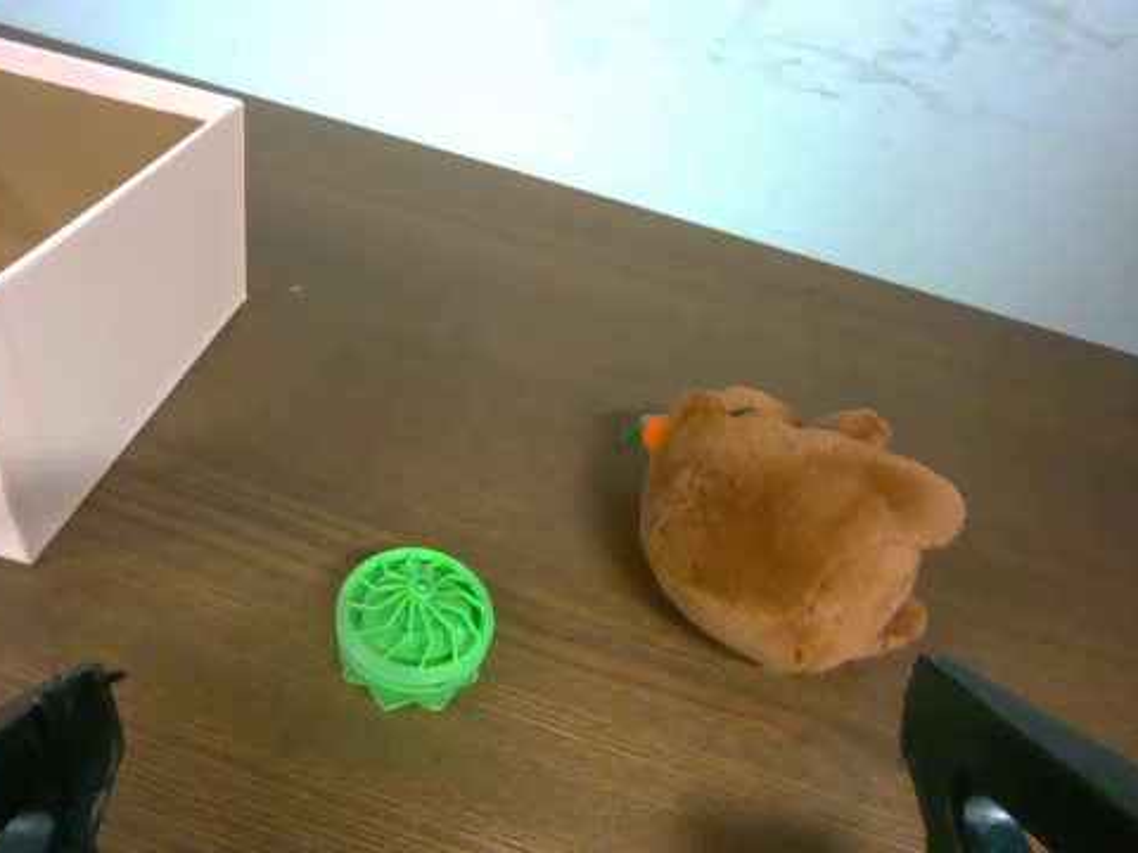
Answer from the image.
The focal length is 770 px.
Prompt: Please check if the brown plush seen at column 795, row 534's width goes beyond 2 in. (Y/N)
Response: Y

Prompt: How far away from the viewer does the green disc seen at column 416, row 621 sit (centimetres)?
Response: It's 24.7 cm away.

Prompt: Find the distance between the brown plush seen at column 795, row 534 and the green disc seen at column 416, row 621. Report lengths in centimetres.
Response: Close to 12.6 cm.

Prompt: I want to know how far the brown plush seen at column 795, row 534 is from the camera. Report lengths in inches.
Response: Around 9.8 in.

